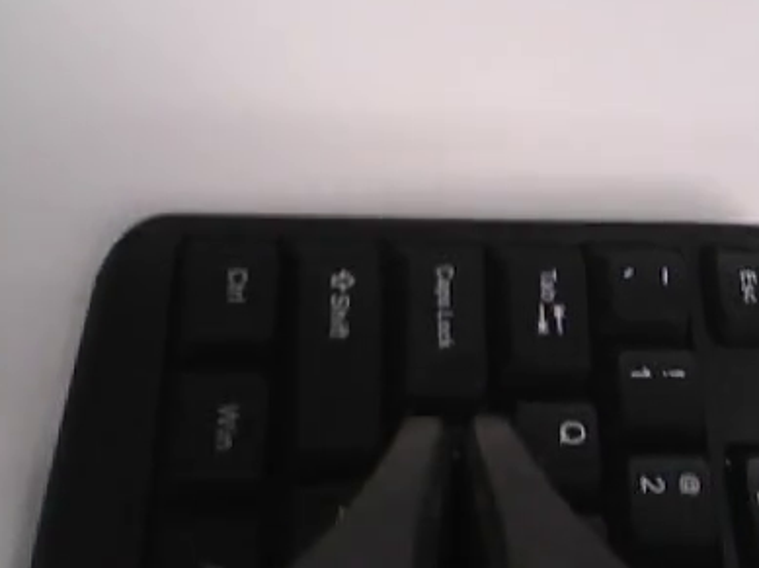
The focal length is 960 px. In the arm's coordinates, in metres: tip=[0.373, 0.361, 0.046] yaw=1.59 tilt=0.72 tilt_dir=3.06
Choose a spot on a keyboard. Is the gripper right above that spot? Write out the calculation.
Keyboard: at (668, 365)
Going straight down, the gripper lands at: (415, 564)
Error right in the picture ≈ 0.042 m
Error up in the picture ≈ 0.033 m
Picture right, in the arm's axes = (cos(yaw), sin(yaw)) = (cos(1.59), sin(1.59)) = (-0.019, 1.000)
Picture up, in the arm's axes = (-sin(yaw), cos(yaw)) = (-1.000, -0.019)
Move = error right × picture right + error up × picture up = 0.042 × (-0.019, 1.000) + 0.033 × (-1.000, -0.019) = (-0.034, 0.041) m
Target = tip + move = (0.373, 0.361) + (-0.034, 0.041) = (0.339, 0.402) m
Length of the move = √((-0.034)² + 0.041²) = 0.053 m
Lined up (within 0.02 m)? 0.053 ≥ 0.02, so no
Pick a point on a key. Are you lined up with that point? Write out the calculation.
Key: at (447, 344)
Going straight down, the gripper lands at: (415, 564)
Error right in the picture ≈ 0.003 m
Error up in the picture ≈ 0.036 m
Picture right, in the arm's axes = (cos(yaw), sin(yaw)) = (cos(1.59), sin(1.59)) = (-0.019, 1.000)
Picture up, in the arm's axes = (-sin(yaw), cos(yaw)) = (-1.000, -0.019)
Move = error right × picture right + error up × picture up = 0.003 × (-0.019, 1.000) + 0.036 × (-1.000, -0.019) = (-0.036, 0.002) m
Target = tip + move = (0.373, 0.361) + (-0.036, 0.002) = (0.337, 0.363) m
Length of the move = √((-0.036)² + 0.002²) = 0.036 m
Lined up (within 0.02 m)? 0.036 ≥ 0.02, so no
